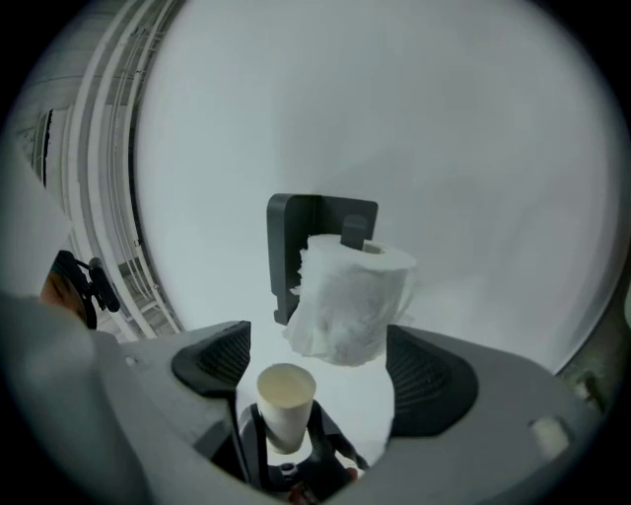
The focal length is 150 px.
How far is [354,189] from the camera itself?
20.4cm

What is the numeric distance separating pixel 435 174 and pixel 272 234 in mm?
225

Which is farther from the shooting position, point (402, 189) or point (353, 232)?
point (402, 189)

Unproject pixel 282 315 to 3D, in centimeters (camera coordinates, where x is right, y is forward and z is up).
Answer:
(-4.8, 20.0, -9.0)

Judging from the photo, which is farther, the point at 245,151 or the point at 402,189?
the point at 245,151

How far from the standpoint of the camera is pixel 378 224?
0.685 feet

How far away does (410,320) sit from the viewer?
0.237m

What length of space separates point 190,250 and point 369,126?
0.633m

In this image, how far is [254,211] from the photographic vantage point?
28.1 cm

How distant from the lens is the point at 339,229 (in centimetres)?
22.5

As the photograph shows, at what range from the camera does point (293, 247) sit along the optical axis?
0.564ft

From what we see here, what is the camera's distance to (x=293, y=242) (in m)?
0.170

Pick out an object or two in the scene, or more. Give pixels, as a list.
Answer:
- tube (287, 395)
- roll (350, 295)

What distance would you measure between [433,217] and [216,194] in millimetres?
438

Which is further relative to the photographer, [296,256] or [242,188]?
[242,188]

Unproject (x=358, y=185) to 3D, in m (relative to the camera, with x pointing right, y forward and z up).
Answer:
(0.061, 0.201, 0.096)

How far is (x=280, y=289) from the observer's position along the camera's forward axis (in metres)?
0.180

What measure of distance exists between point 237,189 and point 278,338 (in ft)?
1.410
